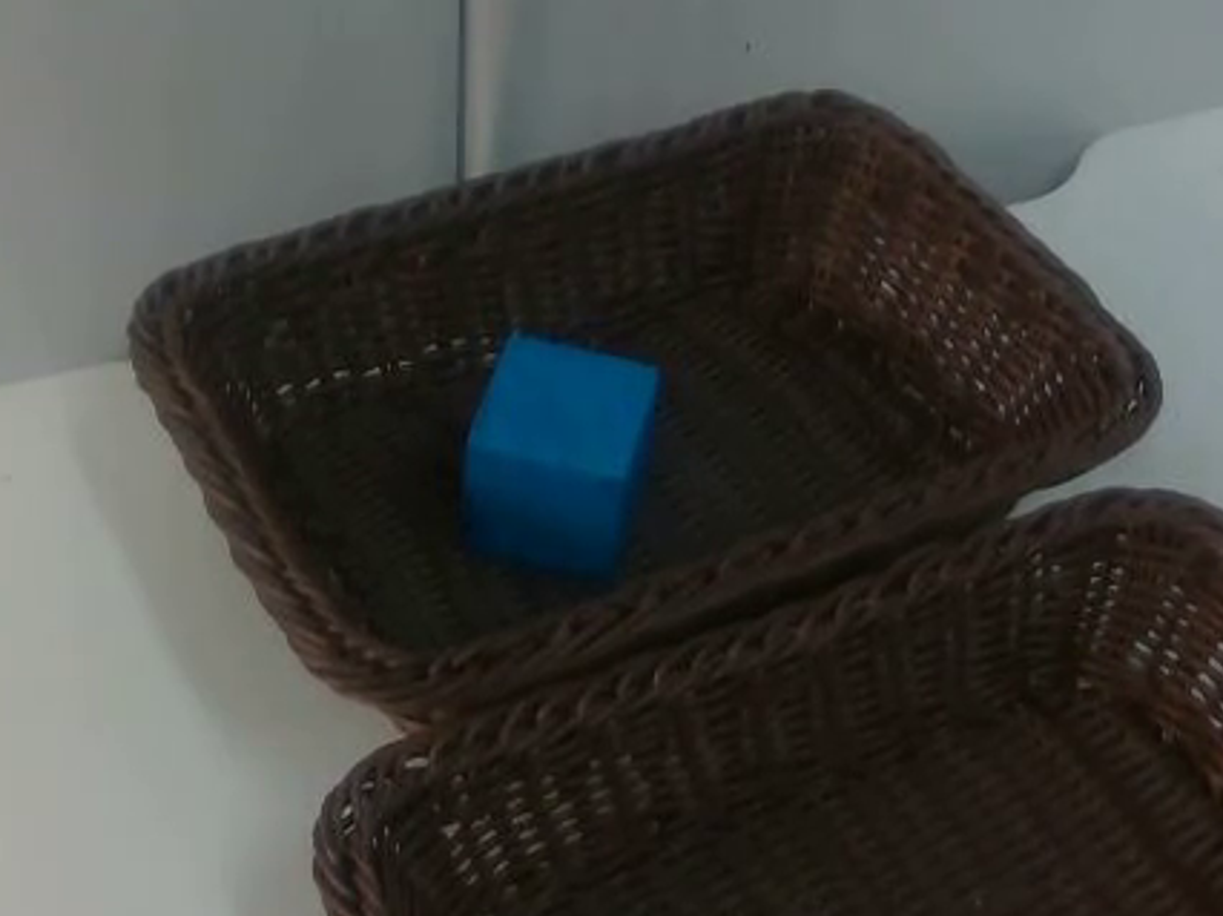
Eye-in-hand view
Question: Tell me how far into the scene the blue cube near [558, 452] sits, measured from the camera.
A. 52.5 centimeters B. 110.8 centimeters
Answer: A

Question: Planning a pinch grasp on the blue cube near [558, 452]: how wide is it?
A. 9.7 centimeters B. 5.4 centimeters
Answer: B

